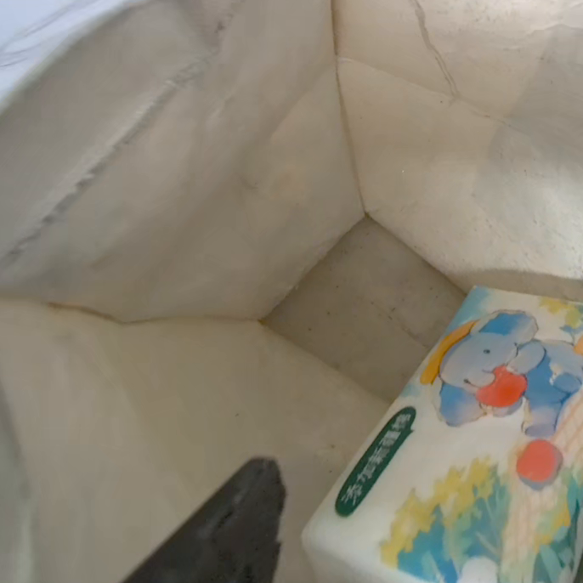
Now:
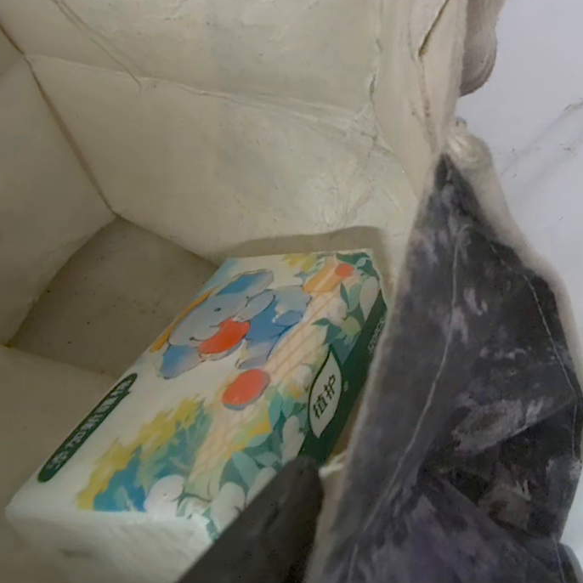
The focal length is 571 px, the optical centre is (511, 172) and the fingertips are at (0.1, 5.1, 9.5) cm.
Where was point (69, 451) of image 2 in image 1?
[362, 486]
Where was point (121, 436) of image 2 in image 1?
[416, 487]
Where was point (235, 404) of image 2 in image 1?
[531, 480]
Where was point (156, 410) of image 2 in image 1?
[448, 464]
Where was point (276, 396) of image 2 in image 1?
[571, 481]
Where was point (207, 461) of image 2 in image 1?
[516, 549]
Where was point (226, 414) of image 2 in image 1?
[524, 491]
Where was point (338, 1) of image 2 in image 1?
out of view
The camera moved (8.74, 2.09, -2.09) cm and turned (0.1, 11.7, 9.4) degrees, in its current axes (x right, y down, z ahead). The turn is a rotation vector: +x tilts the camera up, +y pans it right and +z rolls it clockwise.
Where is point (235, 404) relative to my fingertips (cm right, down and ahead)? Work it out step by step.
In image 1: (531, 480)
Lens distortion: small
Corrected for the turn = (531, 480) rotated by (-0.1, -11.7, -9.4) degrees = (465, 485)
Parallax in x = 465 - 235 = 230 px
Pixels from centre = 465 - 511 = -46 px
Depth = (focal length × move right - pixels from centre × move ahead) / parallax = (571 × 8.74 - (-46) × (-2.09)) / 230 = (4990.54 - 96.14) / 230 = 4894.4 / 230 = 21.3 cm
Right of the camera ≈ -10.3 cm
Down from the camera ≈ 8.1 cm
From the fingertips = (right, down, depth) - fingertips = (-10.3, 8.1, 21.3) - (0.1, 5.1, 9.5) = (-10.4, 3.0, 11.8) cm
Between the fingers? no
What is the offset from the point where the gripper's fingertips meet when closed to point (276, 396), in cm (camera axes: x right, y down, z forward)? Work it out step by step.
In image 1: (571, 481)
Lens distortion: small
Corrected for the turn = (571, 481) rotated by (-0.1, -11.7, -9.4) degrees = (504, 475)
Parallax in x = 504 - 276 = 228 px
Pixels from centre = 504 - 511 = -7 px
Depth = (focal length × move right - pixels from centre × move ahead) / parallax = (571 × 8.74 - (-7) × (-2.09)) / 228 = (4990.54 - 14.63) / 228 = 4975.91 / 228 = 21.8 cm
Right of the camera ≈ -9.0 cm
Down from the camera ≈ 8.0 cm
From the fingertips = (right, down, depth) - fingertips = (-9.0, 8.0, 21.8) - (0.1, 5.1, 9.5) = (-9.1, 2.9, 12.3) cm
Between the fingers? no
